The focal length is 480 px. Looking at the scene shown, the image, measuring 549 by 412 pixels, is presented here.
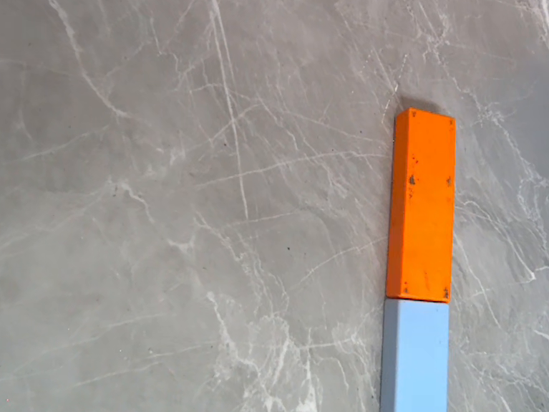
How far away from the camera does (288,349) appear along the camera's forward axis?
21.7 centimetres

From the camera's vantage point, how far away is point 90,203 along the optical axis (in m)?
0.20

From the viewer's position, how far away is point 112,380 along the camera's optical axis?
0.637 ft

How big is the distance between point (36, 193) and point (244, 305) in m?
0.09

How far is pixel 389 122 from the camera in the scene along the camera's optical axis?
250mm

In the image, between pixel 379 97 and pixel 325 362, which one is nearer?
pixel 325 362

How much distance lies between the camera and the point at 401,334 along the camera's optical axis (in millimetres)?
218

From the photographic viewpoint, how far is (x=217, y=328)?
0.21m

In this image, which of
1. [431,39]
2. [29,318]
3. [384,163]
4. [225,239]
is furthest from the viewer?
[431,39]

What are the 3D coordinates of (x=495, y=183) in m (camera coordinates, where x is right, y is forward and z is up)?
(0.125, 0.265, 0.011)

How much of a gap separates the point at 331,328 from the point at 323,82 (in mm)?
113

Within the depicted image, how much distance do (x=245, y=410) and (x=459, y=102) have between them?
0.620ft

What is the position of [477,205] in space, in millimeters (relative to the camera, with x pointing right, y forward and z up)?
(112, 259, 0)

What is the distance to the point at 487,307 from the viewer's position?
251 mm

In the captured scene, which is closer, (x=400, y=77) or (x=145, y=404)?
(x=145, y=404)

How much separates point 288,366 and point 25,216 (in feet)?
0.41

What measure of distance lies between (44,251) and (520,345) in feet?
0.79

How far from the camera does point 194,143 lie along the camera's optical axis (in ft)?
0.72

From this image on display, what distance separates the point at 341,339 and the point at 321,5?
6.16 inches

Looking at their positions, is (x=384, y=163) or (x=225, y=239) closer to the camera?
(x=225, y=239)

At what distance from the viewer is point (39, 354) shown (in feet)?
0.62

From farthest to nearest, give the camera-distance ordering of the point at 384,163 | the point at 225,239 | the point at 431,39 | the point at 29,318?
the point at 431,39 → the point at 384,163 → the point at 225,239 → the point at 29,318

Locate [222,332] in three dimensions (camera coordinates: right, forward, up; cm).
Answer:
(-2.2, 20.9, -5.2)
